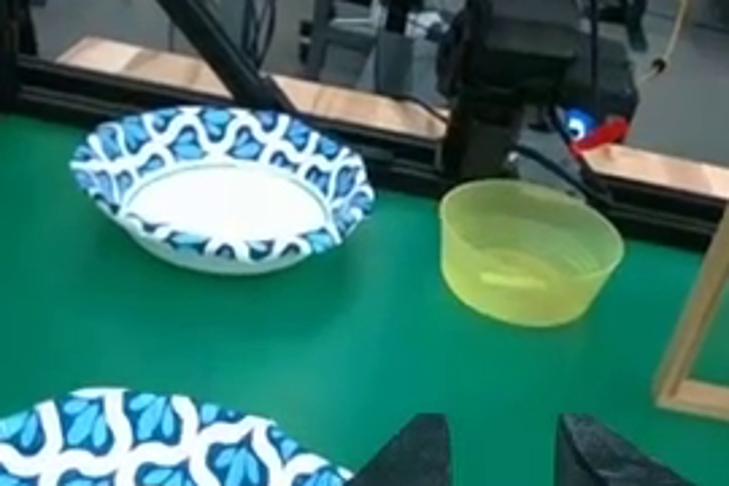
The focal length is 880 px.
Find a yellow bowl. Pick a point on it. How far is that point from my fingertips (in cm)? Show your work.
Where the fingertips would meet: pixel (527, 466), depth ~ 10.9 cm
Yellow bowl: pixel (530, 244), depth ~ 61.4 cm
Ahead = object depth - fingertip depth = 61.4 - 10.9 = 50.5 cm
Right of the fingertips ~ 5.1 cm
Down from the fingertips ~ -6.8 cm
Total distance = sqrt(ahead**2 + right**2 + down**2) = sqrt(50.5**2 + 5.1**2 + (-6.8)**2) = 51.2 cm
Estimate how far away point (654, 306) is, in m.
0.617
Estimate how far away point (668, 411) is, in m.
0.517
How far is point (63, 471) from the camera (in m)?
0.355
